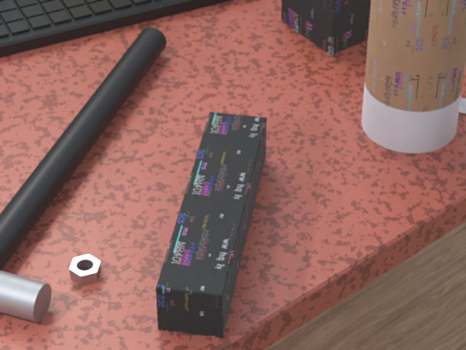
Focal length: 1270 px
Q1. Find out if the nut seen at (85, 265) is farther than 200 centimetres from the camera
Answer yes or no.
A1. No

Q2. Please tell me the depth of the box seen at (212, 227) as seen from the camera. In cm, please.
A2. 86.7

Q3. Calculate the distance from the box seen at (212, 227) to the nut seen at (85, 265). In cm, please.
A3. 9.6

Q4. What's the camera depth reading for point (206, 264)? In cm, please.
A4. 83.9

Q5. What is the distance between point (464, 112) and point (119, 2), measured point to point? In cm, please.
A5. 32.4

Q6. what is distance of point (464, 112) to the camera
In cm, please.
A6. 103.4

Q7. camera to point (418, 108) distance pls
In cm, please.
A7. 96.9

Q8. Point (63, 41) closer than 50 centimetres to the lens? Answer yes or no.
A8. No

